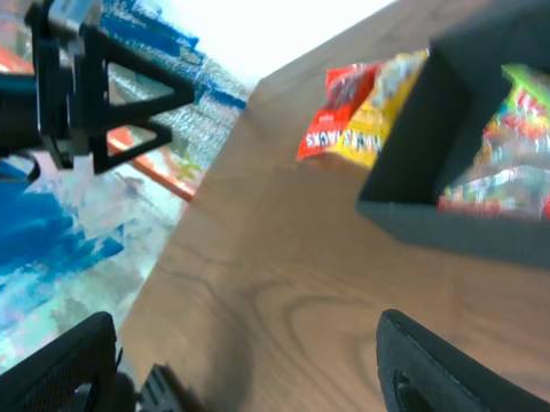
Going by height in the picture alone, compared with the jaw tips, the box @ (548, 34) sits higher.
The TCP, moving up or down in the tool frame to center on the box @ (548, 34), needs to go 2.9 inches up.
